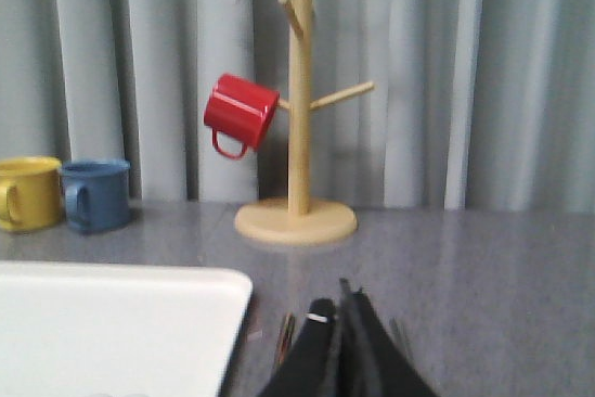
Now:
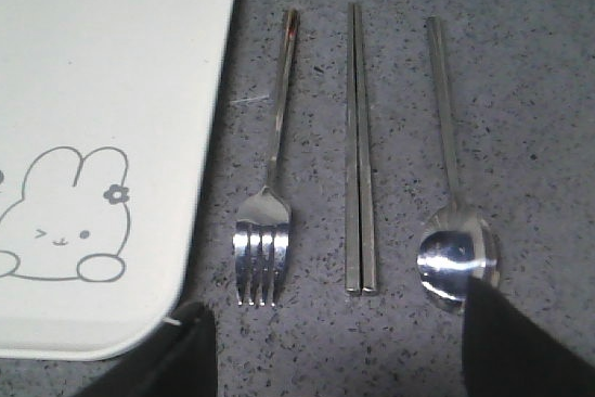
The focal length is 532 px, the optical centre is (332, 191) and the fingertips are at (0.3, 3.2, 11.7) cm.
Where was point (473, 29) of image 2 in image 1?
[426, 326]
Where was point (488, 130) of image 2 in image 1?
[445, 387]
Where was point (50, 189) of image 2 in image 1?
out of view
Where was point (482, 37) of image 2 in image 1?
[433, 331]
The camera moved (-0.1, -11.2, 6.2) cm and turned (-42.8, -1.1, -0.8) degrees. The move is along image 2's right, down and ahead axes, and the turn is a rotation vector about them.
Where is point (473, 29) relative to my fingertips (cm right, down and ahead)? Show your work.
In image 1: (426, 326)
Lens distortion: small
With the camera's turn undone = (426, 326) rotated by (42.8, 1.1, 0.8) degrees = (448, -97)
Parallax in y = -97 - 29 = -126 px
Pixels from centre = -97 - 191 = -288 px
Depth = (focal length * move down - pixels from centre * move ahead) / parallax = (532 * (-11.2) - (-288) * 6.2) / (-126) = (-5958.4 - (-1785.6)) / (-126) = -4172.8 / (-126) = 33.1 cm
Right of the camera = (x - centre x) * depth / focal length = (473 - 332) * 33.1 / 532 = 8.8 cm
Down from the camera = (y - centre y) * depth / focal length = (29 - 191) * 33.1 / 532 = -10.1 cm
Offset = (right, down, depth) - fingertips = (8.8, -10.1, 33.1) - (0.3, 3.2, 11.7) = (8.5, -13.3, 21.4) cm
If I closed now, would that point be between the fingertips? no
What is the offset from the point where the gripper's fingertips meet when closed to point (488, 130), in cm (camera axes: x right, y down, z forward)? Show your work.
In image 1: (445, 387)
Lens distortion: small
With the camera's turn undone = (445, 387) rotated by (42.8, 1.1, 0.8) degrees = (458, -28)
Parallax in y = -28 - 130 = -158 px
Pixels from centre = -28 - 191 = -219 px
Depth = (focal length * move down - pixels from centre * move ahead) / parallax = (532 * (-11.2) - (-219) * 6.2) / (-158) = (-5958.4 - (-1357.8)) / (-158) = -4600.6 / (-158) = 29.1 cm
Right of the camera = (x - centre x) * depth / focal length = (488 - 332) * 29.1 / 532 = 8.5 cm
Down from the camera = (y - centre y) * depth / focal length = (130 - 191) * 29.1 / 532 = -3.3 cm
Offset = (right, down, depth) - fingertips = (8.5, -3.3, 29.1) - (0.3, 3.2, 11.7) = (8.2, -6.5, 17.4) cm
If I closed now, would that point be between the fingertips? no
